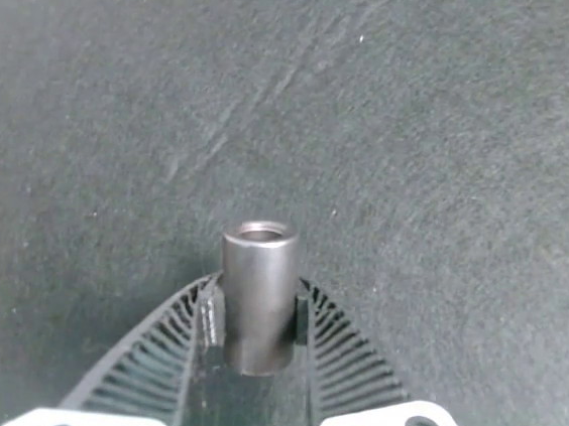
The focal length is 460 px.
Question: Work out how far pixel (x=402, y=411) is from the upright sleeve at (x=259, y=261). I need it in inches. No need to be exact.
Answer: 2

Question: From the camera's point of view, is pixel (x=563, y=46) or the upright sleeve at (x=259, y=261) farther away?
Answer: pixel (x=563, y=46)

Question: Measure the straight-line distance from the dark metal sleeve at (x=259, y=296) to pixel (x=150, y=56). I need it in inches. No need to be exact.
Answer: 5

Question: From this vantage point, how far off is pixel (x=542, y=322)? I need it in inches. No need to be exact.
Answer: 6

Question: For this image, determine the depth of the dark metal sleeve at (x=259, y=296). I need it in inches. No need to be exact.
Answer: 5

Question: From the camera's viewpoint, is pixel (x=545, y=1) closer in than pixel (x=150, y=56)?
Answer: Yes

Question: What's farther from the viewpoint: pixel (x=493, y=402) or pixel (x=259, y=148)?
Answer: pixel (x=259, y=148)

